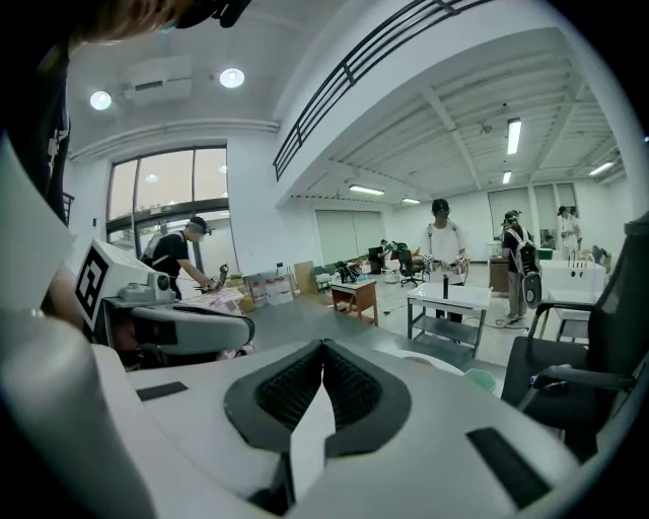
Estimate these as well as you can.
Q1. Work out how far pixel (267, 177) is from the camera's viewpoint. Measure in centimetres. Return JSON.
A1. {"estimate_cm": 363.2}

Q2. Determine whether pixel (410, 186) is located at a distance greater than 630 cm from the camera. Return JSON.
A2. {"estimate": false}

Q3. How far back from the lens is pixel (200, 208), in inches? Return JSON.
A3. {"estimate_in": 120.2}

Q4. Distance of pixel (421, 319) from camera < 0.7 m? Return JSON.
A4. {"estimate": false}

